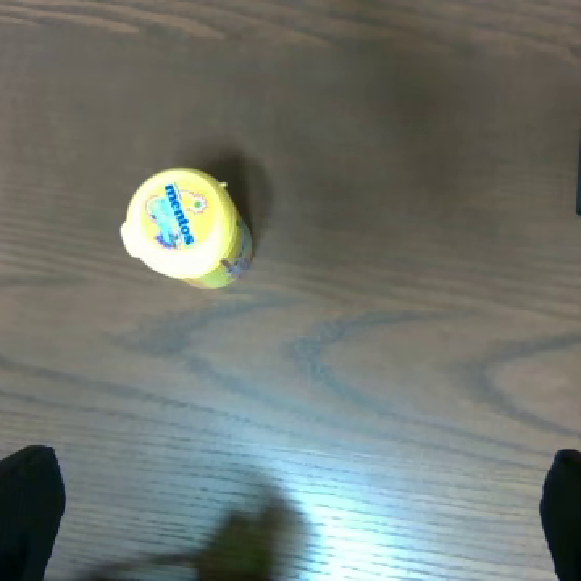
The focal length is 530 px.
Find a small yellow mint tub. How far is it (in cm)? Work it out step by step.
Position in the image: (184, 228)
Endpoints: (168, 275), (216, 180)
Size in the image = √((216 − 168)² + (275 − 180)²) = 106 px
Real size ≈ 5.4 cm
Depth = focal length × real size ÷ size in the image = 530 × 5.4 ÷ 106 = 27.0 cm
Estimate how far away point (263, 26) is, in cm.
36.9
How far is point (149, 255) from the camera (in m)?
0.265
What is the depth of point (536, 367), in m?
0.338
